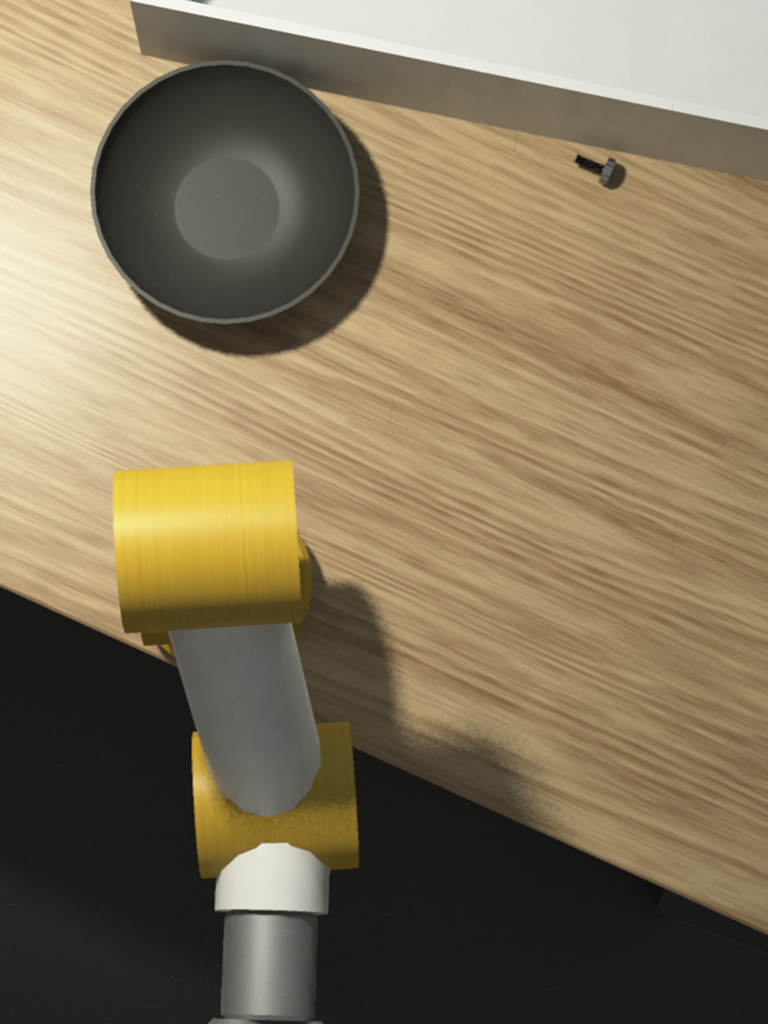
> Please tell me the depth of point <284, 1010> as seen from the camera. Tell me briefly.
About 1.47m from the camera.
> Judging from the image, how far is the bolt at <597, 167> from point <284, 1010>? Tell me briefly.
It's about 0.62m.
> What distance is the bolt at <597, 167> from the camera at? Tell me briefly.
1.67m or so.
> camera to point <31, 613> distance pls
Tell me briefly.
Depth: 2.39m.
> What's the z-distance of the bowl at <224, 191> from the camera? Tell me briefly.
Approximately 1.67m.
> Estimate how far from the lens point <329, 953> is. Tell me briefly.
The depth is 2.36m.
